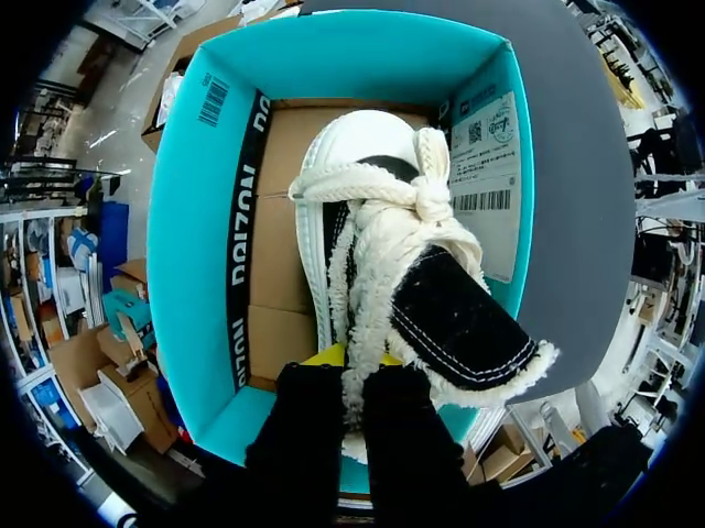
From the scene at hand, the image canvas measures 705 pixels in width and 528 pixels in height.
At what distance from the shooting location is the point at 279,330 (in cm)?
24.9

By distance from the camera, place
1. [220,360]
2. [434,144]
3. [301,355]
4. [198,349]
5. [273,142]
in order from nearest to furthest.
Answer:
[434,144], [198,349], [220,360], [273,142], [301,355]

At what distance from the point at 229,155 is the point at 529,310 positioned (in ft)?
1.226

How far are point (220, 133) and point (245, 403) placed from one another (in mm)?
272

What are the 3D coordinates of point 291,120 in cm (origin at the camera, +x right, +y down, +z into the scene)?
(-7.1, -15.4, 22.1)

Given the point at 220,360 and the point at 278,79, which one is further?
the point at 220,360

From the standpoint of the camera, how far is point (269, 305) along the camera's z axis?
24.8 centimetres

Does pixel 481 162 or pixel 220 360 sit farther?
pixel 220 360

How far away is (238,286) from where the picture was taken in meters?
0.211

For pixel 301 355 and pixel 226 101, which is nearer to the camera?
pixel 226 101

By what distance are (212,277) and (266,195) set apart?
0.109 meters

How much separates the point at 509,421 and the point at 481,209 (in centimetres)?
41.6

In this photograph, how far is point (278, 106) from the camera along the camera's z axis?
8.26 inches

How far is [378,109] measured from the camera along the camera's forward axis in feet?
0.700

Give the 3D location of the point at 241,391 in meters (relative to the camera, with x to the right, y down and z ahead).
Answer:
(-0.135, 0.159, 0.221)

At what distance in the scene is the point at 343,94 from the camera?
0.193m

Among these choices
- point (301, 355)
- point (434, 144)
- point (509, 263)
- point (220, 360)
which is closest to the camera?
point (434, 144)

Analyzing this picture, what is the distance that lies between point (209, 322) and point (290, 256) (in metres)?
0.108

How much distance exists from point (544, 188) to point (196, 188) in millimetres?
366

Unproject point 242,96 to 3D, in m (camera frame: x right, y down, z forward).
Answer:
(-0.100, -0.145, 0.153)

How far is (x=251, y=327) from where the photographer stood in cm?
25.0

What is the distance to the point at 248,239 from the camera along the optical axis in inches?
9.11

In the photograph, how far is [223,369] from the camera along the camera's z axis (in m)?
0.190
